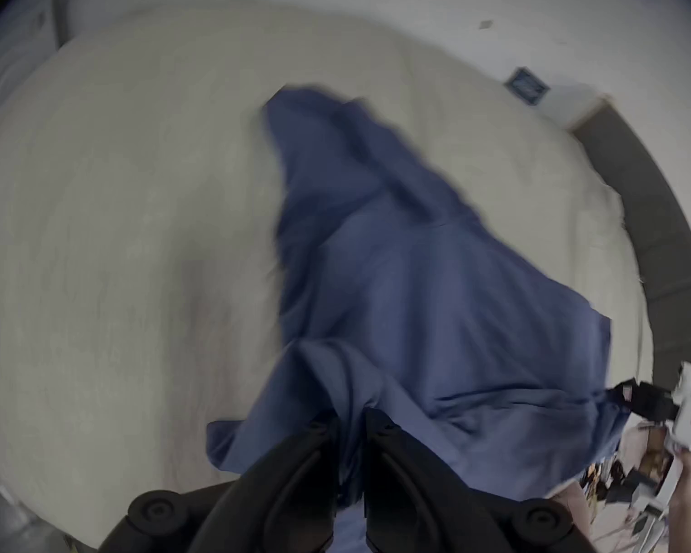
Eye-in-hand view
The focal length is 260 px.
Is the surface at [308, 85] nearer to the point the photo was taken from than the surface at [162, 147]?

No

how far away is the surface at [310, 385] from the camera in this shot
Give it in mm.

114 mm

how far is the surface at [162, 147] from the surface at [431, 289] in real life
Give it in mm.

256 mm

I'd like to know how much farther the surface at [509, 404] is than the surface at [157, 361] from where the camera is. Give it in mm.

35 mm

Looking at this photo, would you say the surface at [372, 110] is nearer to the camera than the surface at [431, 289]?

No

